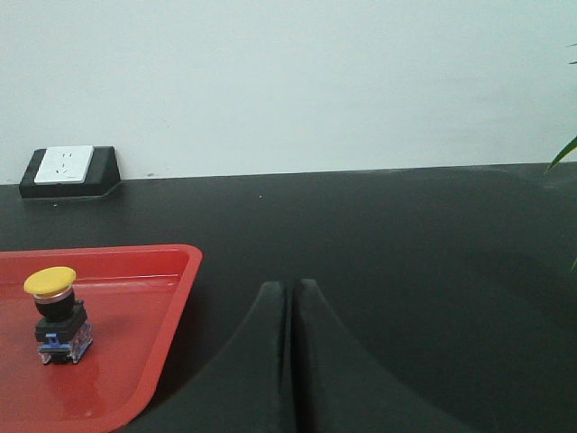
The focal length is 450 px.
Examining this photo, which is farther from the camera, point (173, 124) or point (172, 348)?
point (173, 124)

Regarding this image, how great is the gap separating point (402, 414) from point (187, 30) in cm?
81.8

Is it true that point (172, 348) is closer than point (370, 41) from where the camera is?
Yes

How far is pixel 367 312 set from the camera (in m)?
0.439

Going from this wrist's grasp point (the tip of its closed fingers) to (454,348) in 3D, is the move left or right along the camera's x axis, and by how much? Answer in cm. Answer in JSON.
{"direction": "right", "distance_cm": 14.4}

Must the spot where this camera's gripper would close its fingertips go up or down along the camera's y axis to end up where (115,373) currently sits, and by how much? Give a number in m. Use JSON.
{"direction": "down", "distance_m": 0.113}

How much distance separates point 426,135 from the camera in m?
0.861

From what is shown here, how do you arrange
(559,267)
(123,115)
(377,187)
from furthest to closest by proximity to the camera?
(123,115)
(377,187)
(559,267)

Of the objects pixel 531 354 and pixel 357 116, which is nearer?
pixel 531 354

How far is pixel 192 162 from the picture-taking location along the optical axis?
876 mm

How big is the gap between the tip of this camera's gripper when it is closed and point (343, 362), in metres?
0.043

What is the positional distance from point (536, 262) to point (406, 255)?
14.4 cm

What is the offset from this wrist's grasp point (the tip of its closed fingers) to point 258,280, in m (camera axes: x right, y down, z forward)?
(-0.034, 0.059, 0.386)

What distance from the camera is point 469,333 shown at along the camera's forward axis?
15.91 inches

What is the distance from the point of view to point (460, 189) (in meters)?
0.749

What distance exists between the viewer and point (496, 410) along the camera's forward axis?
0.324 metres

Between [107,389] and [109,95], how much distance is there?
0.614m

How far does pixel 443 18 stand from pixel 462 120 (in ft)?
0.619

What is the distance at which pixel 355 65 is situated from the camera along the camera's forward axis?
0.810 meters

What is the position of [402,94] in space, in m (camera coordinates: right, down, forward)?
(0.212, -0.200, 0.831)

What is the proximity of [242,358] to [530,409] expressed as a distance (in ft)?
1.077

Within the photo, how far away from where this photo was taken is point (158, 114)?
84.1cm

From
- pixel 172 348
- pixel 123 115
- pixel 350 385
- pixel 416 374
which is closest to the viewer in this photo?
pixel 350 385

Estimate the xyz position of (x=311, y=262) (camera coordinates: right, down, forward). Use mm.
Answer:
(28, 73, 538)

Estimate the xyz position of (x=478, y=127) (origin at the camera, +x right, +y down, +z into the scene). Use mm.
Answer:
(362, -141, 856)

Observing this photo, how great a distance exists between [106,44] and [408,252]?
0.629 metres

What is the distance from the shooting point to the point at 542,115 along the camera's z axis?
84.8 cm
